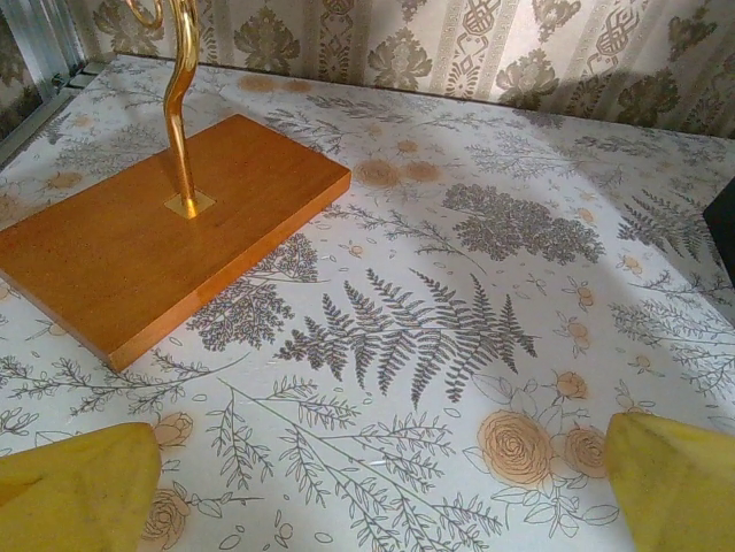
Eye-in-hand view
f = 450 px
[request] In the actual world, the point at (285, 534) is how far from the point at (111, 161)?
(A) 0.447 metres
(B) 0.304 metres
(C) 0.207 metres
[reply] B
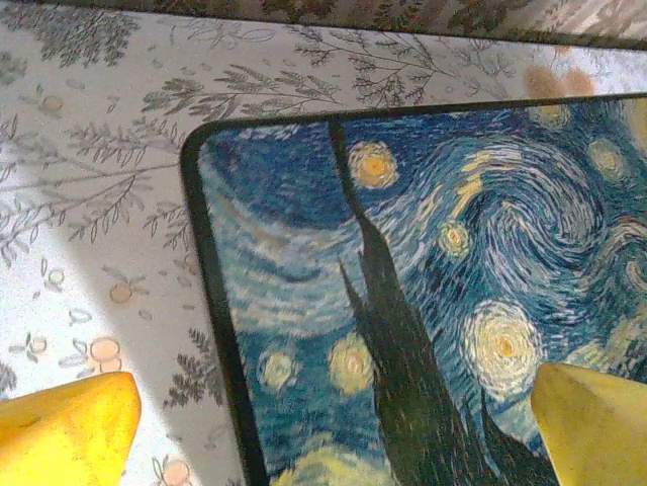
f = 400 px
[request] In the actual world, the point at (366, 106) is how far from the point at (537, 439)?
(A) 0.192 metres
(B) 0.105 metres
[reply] A
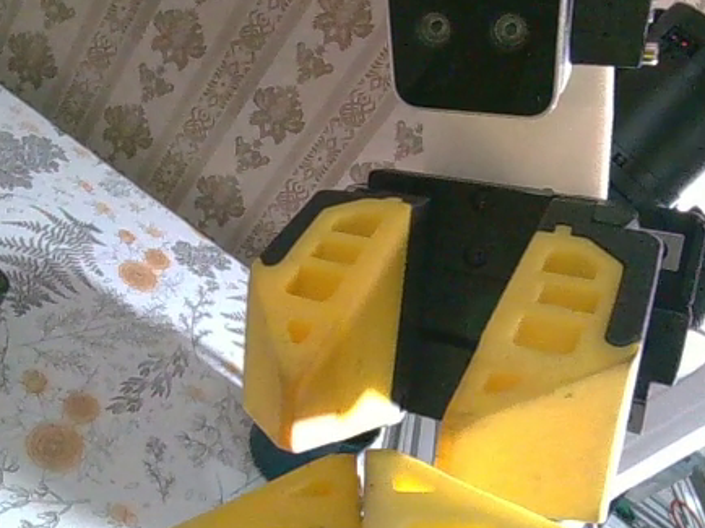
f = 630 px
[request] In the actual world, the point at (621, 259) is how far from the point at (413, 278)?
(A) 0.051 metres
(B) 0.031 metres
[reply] A
